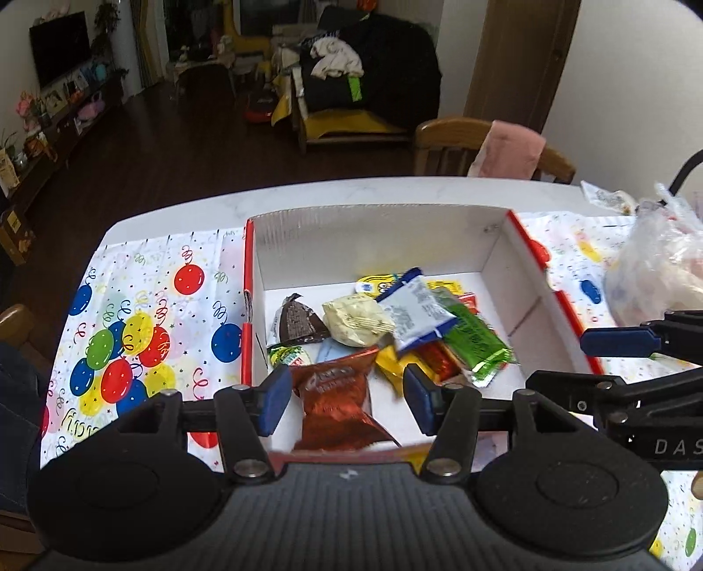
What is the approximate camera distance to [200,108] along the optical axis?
8.122 feet

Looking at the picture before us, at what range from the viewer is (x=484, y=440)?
27.4 centimetres

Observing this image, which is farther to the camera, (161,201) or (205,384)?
(161,201)

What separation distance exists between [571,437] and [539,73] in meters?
2.702

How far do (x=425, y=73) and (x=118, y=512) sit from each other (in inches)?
80.66

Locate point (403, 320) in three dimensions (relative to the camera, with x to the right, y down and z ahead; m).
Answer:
(0.052, 0.026, 0.303)

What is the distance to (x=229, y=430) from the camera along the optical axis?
2.91 inches

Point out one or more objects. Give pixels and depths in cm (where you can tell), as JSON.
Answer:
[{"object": "white box", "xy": [378, 237], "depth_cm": 33.9}, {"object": "yellow round-topped packet", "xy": [372, 283], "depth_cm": 37.9}, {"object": "blue-and-white packet", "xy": [416, 310], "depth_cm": 30.2}, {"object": "clear plastic bag", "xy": [654, 268]}, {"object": "red foil packet", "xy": [334, 405], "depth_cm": 22.3}]

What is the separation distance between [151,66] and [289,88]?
3.093 metres

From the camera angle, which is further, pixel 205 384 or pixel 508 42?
pixel 508 42

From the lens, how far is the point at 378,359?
303 millimetres

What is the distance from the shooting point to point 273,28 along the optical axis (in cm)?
321.2

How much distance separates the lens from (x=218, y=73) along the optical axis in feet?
9.481

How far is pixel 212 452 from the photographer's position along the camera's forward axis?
0.256 meters

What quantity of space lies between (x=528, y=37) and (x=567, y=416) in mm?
2556

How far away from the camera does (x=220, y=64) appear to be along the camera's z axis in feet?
8.310

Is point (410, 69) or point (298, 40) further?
point (298, 40)

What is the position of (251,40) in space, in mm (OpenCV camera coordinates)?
(-1227, -3196, 3131)
